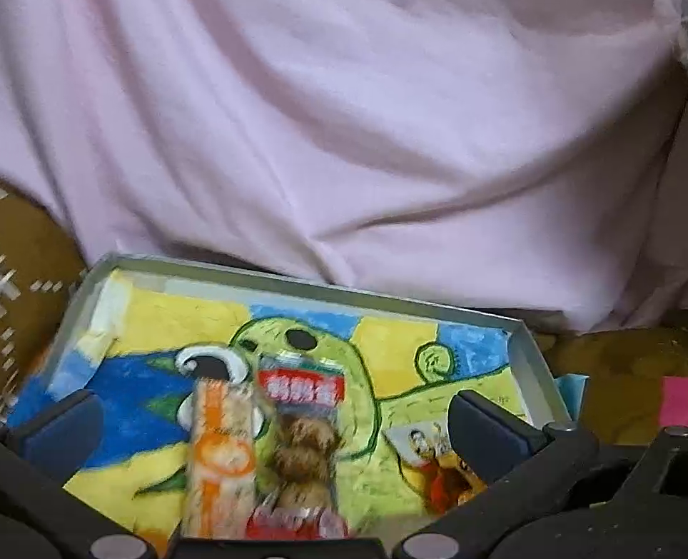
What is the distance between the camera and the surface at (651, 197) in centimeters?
It's about 48.1 cm away.

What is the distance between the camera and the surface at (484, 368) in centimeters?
It's about 42.5 cm away.

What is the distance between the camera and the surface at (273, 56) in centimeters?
It's about 36.8 cm away.

